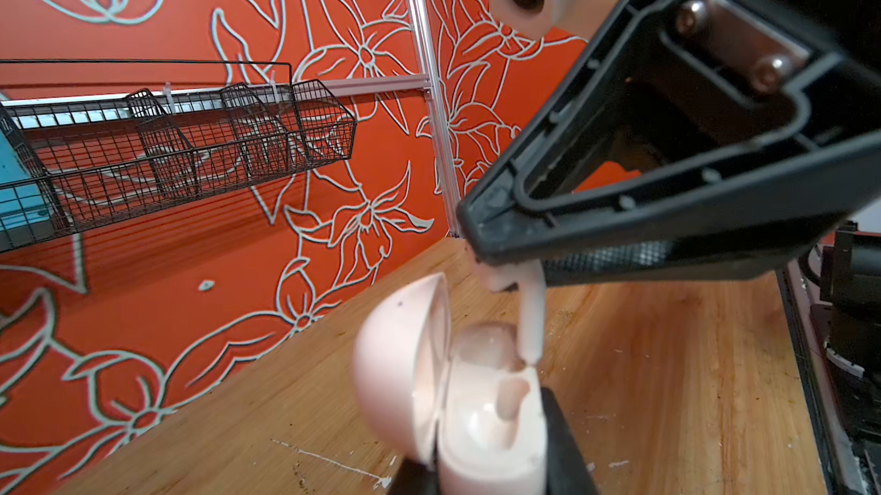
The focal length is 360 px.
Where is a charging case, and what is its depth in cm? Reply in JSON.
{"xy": [453, 396], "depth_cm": 7.4}
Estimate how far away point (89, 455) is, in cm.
44.1
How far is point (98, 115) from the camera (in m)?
0.42
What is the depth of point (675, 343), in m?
0.45
